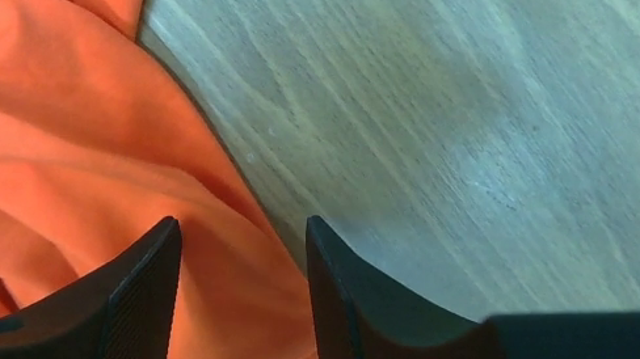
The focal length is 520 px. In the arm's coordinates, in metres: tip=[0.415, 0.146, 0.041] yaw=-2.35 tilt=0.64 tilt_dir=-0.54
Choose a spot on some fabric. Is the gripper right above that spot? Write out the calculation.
Fabric: pixel (16, 140)
Going straight down, the gripper lands at: (248, 216)
Error right in the image ~ -0.064 m
Error up in the image ~ 0.025 m
Image right, in the arm's axes = (cos(yaw), sin(yaw)) = (cos(-2.35), sin(-2.35)) = (-0.703, -0.711)
Image up, in the arm's axes = (-sin(yaw), cos(yaw)) = (0.711, -0.703)
Move = error right * image right + error up * image up = -0.064 * (-0.703, -0.711) + 0.025 * (0.711, -0.703) = (0.063, 0.028) m
Goal = tip + move = (0.415, 0.146) + (0.063, 0.028) = (0.478, 0.174) m
Distance to move = sqrt(0.063**2 + 0.028**2) = 0.069 m
Lined up (within 0.02 m)? 0.069 >= 0.02, so no
